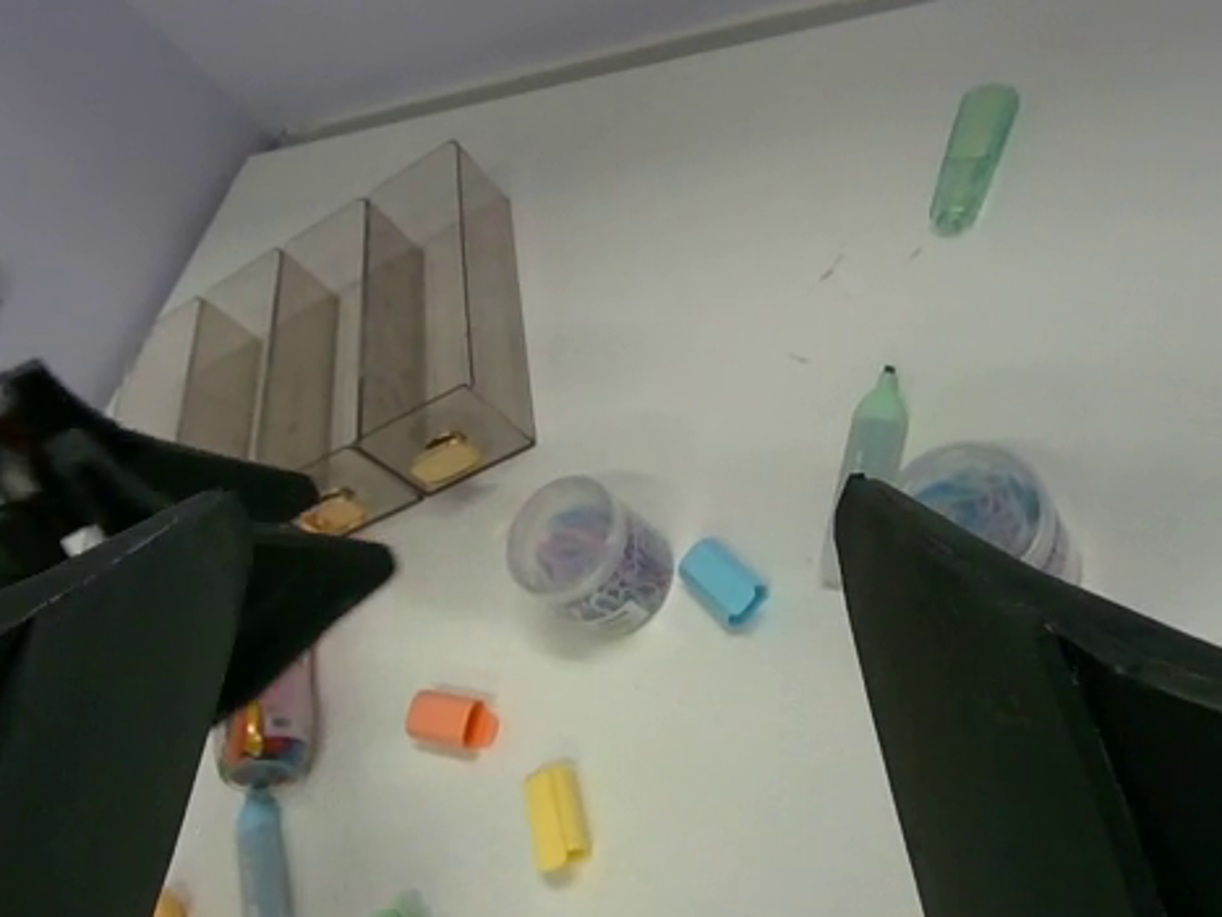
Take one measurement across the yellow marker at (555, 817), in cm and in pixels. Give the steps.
Actual size ≈ 4.0 cm
Edge pixels: (545, 767), (566, 864)
Apparent size = √((566 − 545)² + (864 − 767)²) = 99 px
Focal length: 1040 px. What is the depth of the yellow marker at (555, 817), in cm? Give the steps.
Distance from the camera = focal length × actual size / apparent size = 1040 × 4.0 / 99 = 42.0 cm
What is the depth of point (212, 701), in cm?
13.5
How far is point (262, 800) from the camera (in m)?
0.54
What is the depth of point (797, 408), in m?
0.49
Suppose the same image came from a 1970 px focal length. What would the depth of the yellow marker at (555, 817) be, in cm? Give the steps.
Distance from the camera = focal length × actual size / apparent size = 1970 × 4.0 / 99 = 79.6 cm
